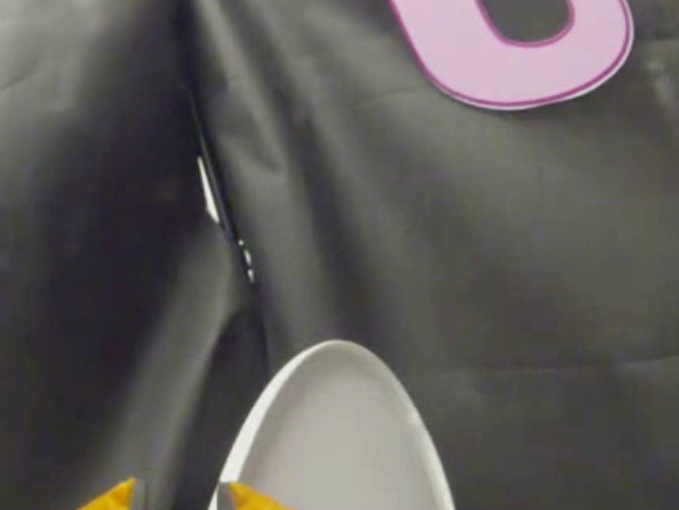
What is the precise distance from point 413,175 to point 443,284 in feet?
0.435

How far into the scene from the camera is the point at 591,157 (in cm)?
47.1

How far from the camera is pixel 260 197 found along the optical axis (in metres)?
0.562

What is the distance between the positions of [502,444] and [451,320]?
16.9cm

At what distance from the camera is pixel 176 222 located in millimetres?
510

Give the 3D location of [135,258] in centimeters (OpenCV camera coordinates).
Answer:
(-18.9, 0.4, 44.9)

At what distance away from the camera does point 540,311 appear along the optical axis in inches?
19.44

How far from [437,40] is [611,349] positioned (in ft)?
1.354

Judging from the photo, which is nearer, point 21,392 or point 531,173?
point 21,392

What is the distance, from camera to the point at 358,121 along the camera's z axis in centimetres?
55.0

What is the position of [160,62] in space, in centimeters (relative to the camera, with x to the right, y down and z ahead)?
(-19.5, -25.9, 52.7)

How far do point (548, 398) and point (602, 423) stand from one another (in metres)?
0.077

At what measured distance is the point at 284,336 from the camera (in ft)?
1.783

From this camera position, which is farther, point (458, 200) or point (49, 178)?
point (458, 200)

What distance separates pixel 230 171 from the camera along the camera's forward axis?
1.869 ft

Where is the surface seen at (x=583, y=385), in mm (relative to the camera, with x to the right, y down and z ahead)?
(267, 150, 475)

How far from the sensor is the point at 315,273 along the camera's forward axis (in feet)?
1.811

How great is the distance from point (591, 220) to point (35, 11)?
636 millimetres

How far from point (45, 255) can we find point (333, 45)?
16.72 inches

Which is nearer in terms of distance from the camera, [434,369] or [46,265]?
[46,265]

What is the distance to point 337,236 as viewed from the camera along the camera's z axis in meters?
0.552
